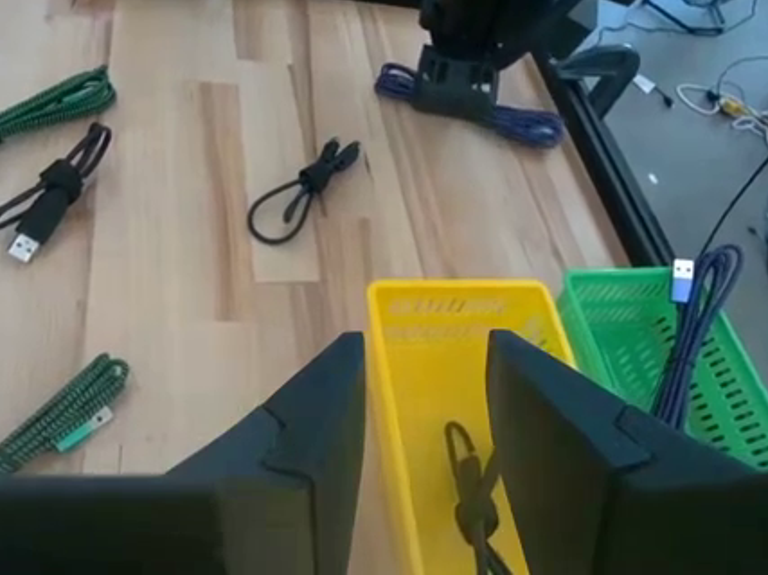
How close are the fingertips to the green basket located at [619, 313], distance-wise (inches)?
13.3 inches
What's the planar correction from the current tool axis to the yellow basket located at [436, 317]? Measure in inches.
0.9 inches to the right, then 3.9 inches down
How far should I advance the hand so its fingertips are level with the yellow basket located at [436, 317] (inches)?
8.3 inches
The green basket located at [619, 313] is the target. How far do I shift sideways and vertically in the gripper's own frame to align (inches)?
6.2 inches to the right, then 4.9 inches down
